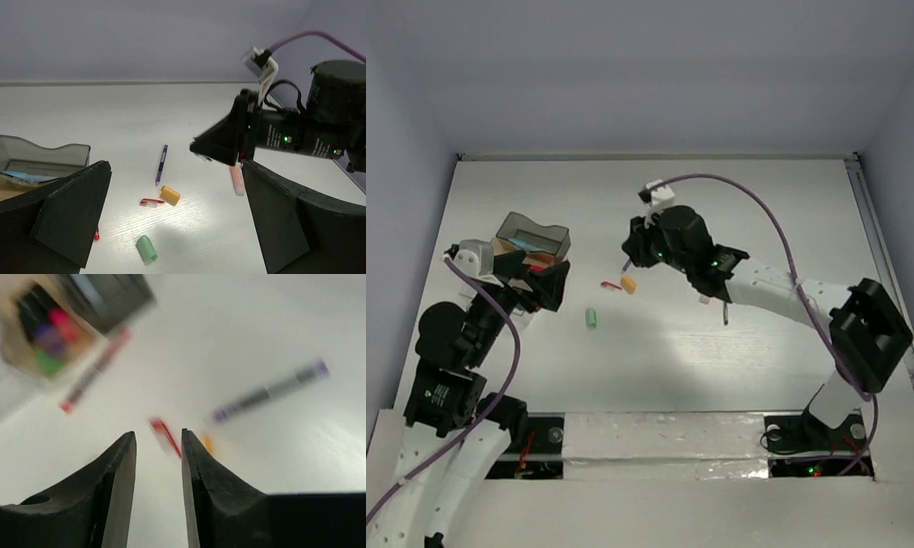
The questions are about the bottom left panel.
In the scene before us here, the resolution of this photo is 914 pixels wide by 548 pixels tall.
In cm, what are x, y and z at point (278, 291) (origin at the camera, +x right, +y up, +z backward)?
(10.0, 12.5, -33.3)

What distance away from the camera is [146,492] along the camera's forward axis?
1.031ft

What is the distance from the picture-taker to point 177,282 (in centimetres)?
36.2

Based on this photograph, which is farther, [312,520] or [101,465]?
[101,465]

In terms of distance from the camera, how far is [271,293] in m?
0.335

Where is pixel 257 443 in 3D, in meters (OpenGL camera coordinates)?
(0.069, -0.030, -0.304)

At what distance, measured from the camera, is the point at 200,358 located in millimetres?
335

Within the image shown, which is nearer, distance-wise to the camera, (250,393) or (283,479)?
(283,479)

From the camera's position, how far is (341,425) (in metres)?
0.292

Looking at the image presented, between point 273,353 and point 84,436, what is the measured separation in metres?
0.215

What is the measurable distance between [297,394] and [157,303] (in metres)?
0.182

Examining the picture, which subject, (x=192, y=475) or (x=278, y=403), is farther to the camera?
(x=278, y=403)

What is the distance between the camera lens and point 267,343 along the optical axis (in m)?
0.324

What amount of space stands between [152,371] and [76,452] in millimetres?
119

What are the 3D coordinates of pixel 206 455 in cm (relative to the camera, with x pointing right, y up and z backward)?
(0.8, -1.5, -11.1)

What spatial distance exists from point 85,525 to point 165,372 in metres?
0.284

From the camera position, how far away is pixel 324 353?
0.310m

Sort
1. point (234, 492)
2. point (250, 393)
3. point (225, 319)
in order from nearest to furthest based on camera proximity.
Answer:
point (234, 492) → point (250, 393) → point (225, 319)

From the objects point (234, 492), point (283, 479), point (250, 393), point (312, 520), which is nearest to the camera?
point (312, 520)

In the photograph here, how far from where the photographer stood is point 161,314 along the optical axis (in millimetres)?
357

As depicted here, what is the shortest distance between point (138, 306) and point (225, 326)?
96mm

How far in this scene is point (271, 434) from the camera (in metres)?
0.303

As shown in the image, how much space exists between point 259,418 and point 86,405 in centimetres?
18.4
